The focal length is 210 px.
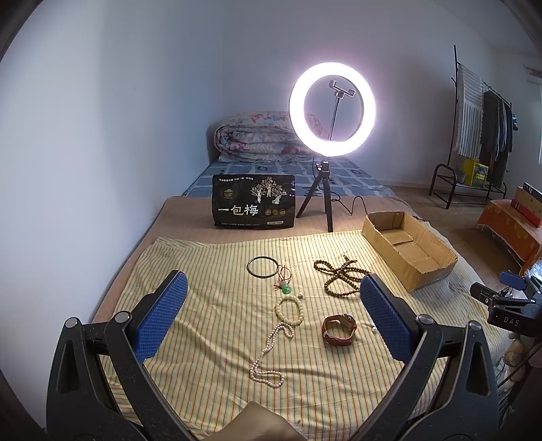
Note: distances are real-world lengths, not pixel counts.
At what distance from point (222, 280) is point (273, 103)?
1.610m

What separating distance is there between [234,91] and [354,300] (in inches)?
69.30

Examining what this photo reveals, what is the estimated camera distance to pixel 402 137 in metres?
1.730

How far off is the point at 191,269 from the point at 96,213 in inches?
10.28

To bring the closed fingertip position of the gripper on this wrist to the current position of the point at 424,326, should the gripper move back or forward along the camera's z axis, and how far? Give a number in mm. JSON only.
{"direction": "back", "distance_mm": 74}

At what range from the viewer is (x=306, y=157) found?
53.29 inches

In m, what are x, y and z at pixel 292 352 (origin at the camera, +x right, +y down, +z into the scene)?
(0.034, 0.220, 0.278)

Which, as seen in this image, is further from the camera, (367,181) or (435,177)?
(435,177)

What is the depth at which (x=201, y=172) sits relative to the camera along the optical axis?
3.828 ft

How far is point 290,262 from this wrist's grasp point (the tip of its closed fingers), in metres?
0.356

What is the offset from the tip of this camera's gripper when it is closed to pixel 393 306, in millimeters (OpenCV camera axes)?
(54, 6, -57)

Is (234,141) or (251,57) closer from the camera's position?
(234,141)

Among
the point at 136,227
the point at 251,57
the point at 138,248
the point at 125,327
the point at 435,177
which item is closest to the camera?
the point at 125,327

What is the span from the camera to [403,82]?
4.753ft

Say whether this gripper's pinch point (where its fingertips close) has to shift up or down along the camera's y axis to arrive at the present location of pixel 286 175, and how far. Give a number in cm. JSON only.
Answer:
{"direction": "up", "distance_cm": 14.3}

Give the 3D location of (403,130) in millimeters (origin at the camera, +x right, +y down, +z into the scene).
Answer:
(1341, -852, 1692)

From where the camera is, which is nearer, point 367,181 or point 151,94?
point 151,94

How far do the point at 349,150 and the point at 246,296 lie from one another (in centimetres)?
46.4

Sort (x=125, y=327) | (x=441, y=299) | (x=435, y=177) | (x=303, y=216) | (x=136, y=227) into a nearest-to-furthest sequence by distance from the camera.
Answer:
(x=125, y=327), (x=441, y=299), (x=136, y=227), (x=303, y=216), (x=435, y=177)

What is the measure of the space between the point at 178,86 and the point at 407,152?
213.7 cm

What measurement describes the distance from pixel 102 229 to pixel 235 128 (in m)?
1.044

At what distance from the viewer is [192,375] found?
9.02 inches

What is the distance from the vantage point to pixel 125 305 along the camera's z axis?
12.57 inches

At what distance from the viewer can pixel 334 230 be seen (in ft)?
1.976

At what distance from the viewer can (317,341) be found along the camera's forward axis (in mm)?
295

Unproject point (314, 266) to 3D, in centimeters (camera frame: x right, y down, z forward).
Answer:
(9.8, 11.8, 45.6)

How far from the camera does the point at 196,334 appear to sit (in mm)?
292
